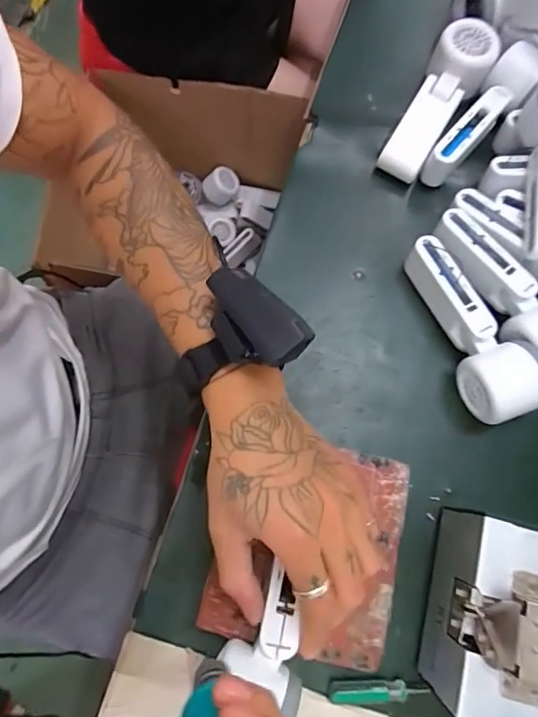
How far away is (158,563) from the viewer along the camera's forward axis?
14.93 inches

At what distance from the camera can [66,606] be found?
49.5 centimetres

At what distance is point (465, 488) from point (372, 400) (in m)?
0.105

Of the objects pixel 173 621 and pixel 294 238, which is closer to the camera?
pixel 173 621

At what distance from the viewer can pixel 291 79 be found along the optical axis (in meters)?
0.784

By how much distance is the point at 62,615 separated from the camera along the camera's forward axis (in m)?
0.492

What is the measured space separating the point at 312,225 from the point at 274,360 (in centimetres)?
21.7

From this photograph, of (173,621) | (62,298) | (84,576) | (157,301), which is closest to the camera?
(157,301)

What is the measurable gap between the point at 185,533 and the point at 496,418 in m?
0.270

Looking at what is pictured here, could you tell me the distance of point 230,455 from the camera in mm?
295

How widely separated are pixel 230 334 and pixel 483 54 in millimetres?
382

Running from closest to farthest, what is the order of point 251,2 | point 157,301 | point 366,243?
1. point 157,301
2. point 366,243
3. point 251,2

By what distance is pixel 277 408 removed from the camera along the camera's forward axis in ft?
1.033

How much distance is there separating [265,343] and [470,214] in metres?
0.256

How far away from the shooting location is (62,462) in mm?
438

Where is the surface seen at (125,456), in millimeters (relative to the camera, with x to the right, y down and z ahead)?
(-158, 108, 527)

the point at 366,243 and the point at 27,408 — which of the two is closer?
the point at 27,408

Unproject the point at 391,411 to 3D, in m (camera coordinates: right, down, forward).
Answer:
(0.108, 0.046, 0.410)

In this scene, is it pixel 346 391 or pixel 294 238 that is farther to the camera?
pixel 294 238

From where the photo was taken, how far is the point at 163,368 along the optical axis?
55.6 cm

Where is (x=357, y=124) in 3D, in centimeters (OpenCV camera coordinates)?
(9.1, -24.0, 48.1)

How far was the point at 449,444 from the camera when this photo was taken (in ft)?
1.320

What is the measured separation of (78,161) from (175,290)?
0.108 meters
